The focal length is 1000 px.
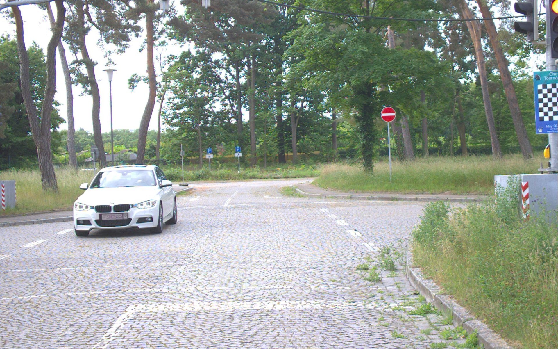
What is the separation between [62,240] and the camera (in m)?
20.2

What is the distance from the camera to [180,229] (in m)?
21.9

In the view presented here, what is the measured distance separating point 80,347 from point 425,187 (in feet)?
98.0

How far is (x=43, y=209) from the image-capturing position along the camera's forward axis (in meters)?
31.7

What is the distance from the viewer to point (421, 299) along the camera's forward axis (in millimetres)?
10925

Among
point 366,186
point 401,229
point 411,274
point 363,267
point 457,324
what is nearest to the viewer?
point 457,324

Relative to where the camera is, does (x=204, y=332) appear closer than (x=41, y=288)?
Yes

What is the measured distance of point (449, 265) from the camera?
11.2 metres

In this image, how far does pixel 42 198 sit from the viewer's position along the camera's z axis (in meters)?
35.6

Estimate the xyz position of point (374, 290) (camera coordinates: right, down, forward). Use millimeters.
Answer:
(1149, 1401, 11739)

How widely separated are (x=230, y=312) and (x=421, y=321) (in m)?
1.90

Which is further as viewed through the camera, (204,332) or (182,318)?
(182,318)

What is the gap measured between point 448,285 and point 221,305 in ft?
7.98

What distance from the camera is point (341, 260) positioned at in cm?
1468

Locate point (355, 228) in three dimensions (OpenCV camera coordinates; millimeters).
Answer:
(1643, 1200, 20790)

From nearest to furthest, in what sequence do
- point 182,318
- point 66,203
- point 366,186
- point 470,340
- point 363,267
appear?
point 470,340, point 182,318, point 363,267, point 66,203, point 366,186

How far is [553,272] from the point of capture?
890 cm

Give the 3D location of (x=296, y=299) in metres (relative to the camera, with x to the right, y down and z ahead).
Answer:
(0.21, 1.40, 10.95)

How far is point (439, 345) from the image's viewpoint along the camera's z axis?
27.6 feet

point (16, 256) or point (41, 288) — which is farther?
point (16, 256)

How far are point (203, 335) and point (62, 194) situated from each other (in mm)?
27831

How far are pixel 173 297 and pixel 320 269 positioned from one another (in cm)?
307

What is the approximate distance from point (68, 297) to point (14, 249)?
24.5 ft
